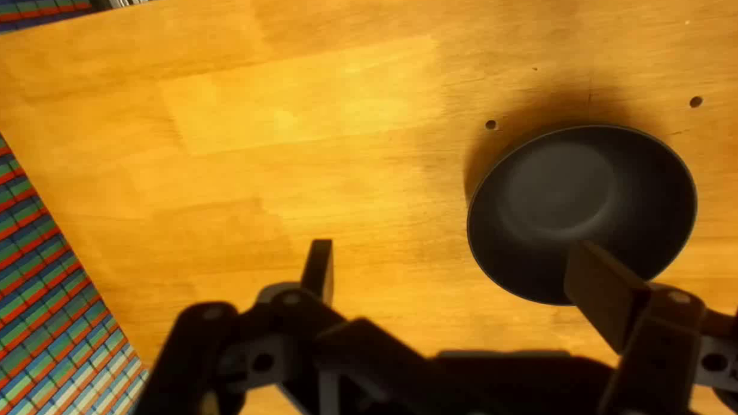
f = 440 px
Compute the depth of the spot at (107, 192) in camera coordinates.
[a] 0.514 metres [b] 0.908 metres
a
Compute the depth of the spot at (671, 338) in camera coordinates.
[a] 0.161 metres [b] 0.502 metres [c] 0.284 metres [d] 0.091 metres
d
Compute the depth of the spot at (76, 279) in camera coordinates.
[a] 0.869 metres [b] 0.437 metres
a
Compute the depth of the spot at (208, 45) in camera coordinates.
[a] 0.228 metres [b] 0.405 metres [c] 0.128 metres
b
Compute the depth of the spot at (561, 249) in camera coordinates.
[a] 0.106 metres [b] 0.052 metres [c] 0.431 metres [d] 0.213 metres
c
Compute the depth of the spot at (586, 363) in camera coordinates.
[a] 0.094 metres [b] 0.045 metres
a
